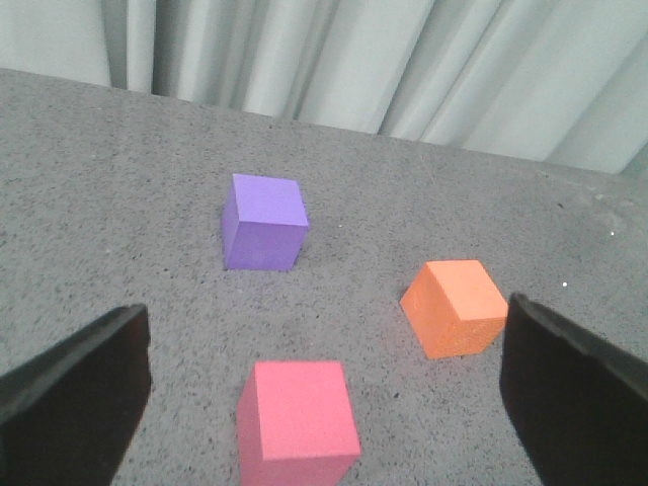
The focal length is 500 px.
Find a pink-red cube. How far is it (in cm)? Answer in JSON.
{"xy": [296, 424], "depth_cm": 29.1}
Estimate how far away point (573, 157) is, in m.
0.831
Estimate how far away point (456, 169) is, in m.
0.696
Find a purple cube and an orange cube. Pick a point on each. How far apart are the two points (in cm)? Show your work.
Purple cube: pixel (264, 213), depth ≈ 41.4 cm
Orange cube: pixel (456, 308), depth ≈ 40.2 cm
Difference in the image plane ≈ 17.4 cm
Depth difference = 41.4 - 40.2 = 1.2 cm
Distance = √(difference in the image plane² + depth difference²) = √(17.4² + 1.2²) = 17.4 cm
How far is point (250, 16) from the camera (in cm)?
58.1
